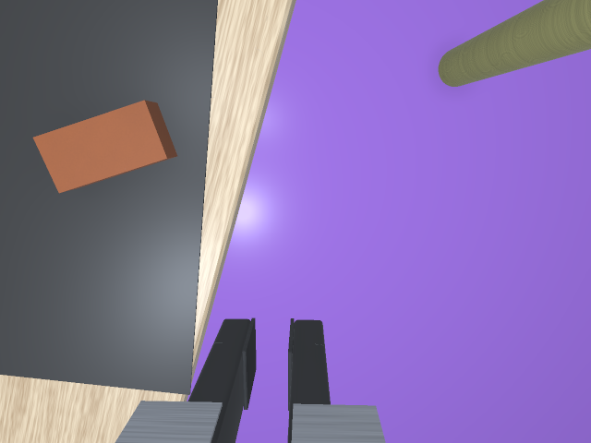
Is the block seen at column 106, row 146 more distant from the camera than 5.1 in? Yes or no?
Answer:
yes
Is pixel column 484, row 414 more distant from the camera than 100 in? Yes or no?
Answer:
no
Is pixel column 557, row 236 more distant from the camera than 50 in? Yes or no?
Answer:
no
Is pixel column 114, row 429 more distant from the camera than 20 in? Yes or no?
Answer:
no
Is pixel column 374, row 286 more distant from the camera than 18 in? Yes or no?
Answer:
yes
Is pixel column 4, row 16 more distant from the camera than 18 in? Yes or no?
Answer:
no
